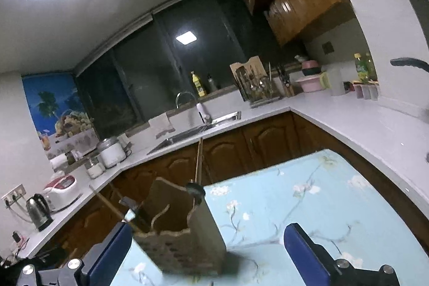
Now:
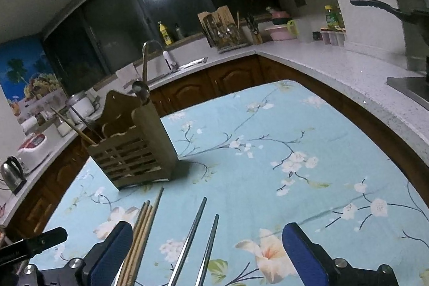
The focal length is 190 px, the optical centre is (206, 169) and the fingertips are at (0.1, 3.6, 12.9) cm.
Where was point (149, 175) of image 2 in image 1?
[199, 269]
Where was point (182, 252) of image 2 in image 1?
out of view
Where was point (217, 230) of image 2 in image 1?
out of view
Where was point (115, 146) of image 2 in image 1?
[165, 242]
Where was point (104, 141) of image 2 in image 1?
[153, 236]
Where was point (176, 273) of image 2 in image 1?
out of view
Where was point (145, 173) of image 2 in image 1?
[194, 267]
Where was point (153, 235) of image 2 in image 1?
out of view
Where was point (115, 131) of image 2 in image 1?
[165, 227]
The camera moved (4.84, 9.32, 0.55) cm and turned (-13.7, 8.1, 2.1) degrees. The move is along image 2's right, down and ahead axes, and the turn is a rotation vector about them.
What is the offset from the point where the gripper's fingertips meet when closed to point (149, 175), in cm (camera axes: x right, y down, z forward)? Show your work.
Same point in image 1: (199, 269)
Lens distortion: too large to triangulate
Estimated depth ≈ 33.8 cm
Right of the camera ≈ -10.3 cm
Down from the camera ≈ 1.2 cm
Offset = (right, down, depth) − fingertips = (-10.3, 1.2, 33.8) − (0.1, 3.6, 12.9) = (-10.4, -2.4, 20.9) cm
Would closing now pinch that exact spot? no
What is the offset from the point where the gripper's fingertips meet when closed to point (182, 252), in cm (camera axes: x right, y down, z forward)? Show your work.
Same point in image 1: out of view, so can't triangulate
Estimated depth ≈ 21.1 cm
Right of the camera ≈ -2.8 cm
Down from the camera ≈ 10.0 cm
Offset = (right, down, depth) − fingertips = (-2.8, 10.0, 21.1) − (0.1, 3.6, 12.9) = (-2.9, 6.4, 8.2) cm
Would closing now pinch that exact spot? no
